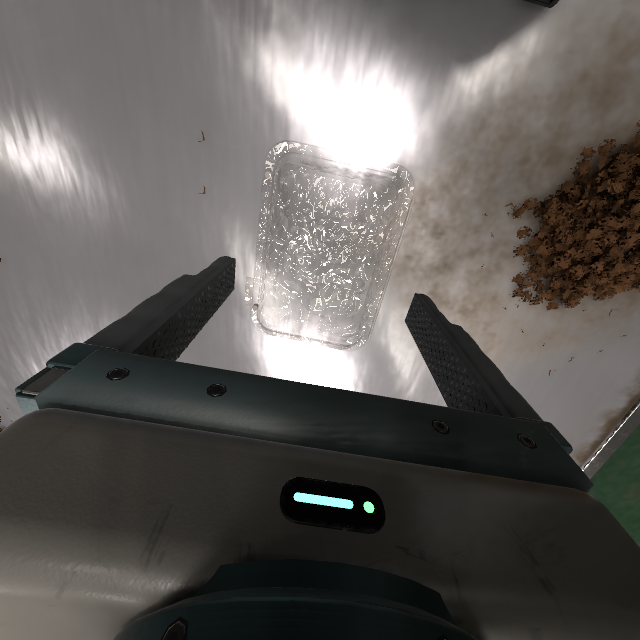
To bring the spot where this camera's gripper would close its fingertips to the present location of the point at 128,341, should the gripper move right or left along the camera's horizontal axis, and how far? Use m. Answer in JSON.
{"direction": "left", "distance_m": 0.068}

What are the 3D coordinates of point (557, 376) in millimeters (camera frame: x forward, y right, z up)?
(349, 292, -69)

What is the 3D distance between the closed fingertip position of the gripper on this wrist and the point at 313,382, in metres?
0.21

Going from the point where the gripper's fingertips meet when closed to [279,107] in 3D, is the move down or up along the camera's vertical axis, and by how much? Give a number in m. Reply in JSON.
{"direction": "up", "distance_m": 0.166}

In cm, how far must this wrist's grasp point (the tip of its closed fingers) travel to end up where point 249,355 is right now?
20.2

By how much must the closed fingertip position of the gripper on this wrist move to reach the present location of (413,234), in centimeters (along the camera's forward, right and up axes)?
(8.1, 9.2, 6.6)

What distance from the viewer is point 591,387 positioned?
1.155 ft

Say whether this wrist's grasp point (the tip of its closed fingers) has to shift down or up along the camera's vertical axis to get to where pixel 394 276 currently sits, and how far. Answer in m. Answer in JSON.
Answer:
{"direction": "up", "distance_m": 0.026}

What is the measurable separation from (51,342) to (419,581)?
515mm

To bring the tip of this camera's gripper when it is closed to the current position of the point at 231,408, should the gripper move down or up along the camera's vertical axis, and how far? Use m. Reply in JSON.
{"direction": "down", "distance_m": 0.042}

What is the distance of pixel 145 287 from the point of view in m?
0.34

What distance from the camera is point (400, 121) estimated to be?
24.7cm

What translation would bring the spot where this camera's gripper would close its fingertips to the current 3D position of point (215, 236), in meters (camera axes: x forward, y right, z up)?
(0.098, -0.115, 0.069)

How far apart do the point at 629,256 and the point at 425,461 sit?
35.5 centimetres

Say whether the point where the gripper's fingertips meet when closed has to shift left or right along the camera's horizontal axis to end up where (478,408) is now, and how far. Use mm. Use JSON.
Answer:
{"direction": "right", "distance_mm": 61}

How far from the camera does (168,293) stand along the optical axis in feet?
0.44

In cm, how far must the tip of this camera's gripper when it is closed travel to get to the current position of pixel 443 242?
15.9

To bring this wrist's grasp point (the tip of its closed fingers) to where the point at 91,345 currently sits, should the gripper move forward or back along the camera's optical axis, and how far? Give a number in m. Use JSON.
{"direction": "back", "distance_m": 0.117}

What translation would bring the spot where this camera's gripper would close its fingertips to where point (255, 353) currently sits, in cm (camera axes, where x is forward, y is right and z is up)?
(16.2, -8.7, -6.5)

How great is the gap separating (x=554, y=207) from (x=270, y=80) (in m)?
0.27
